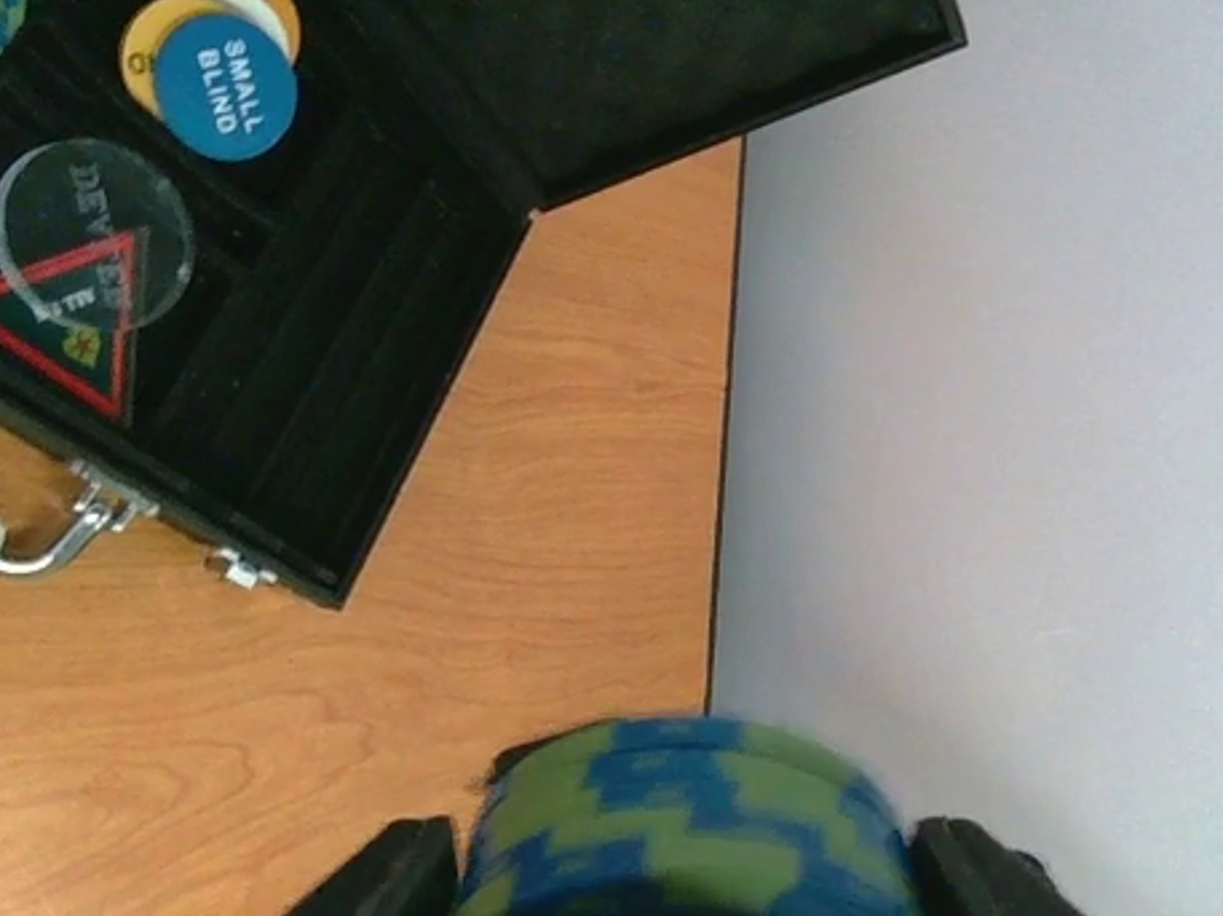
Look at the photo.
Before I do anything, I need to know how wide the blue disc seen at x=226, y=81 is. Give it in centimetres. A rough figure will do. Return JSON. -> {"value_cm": 5}
